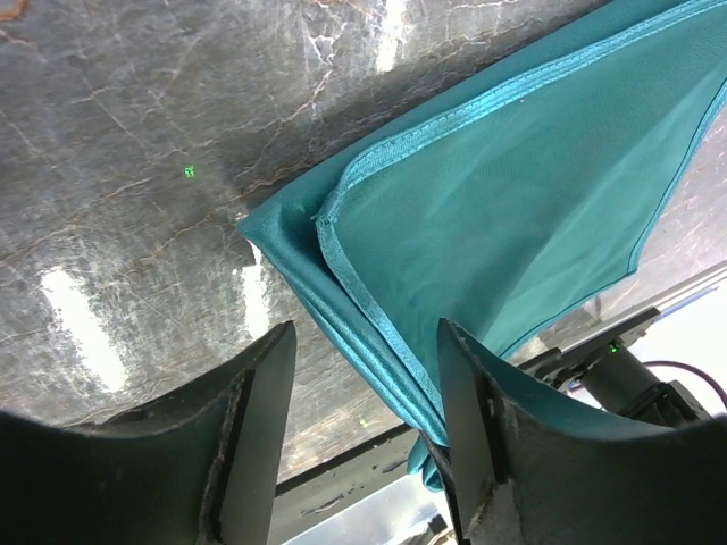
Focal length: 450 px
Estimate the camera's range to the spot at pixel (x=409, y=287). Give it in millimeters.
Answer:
202 millimeters
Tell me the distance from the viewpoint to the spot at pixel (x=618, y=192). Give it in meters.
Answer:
0.246 meters
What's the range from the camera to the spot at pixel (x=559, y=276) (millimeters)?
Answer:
287 millimeters
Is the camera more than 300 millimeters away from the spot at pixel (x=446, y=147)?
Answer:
nope
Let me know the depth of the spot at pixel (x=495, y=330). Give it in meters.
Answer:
0.290 meters
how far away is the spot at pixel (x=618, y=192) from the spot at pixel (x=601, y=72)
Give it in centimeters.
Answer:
10.2 centimeters
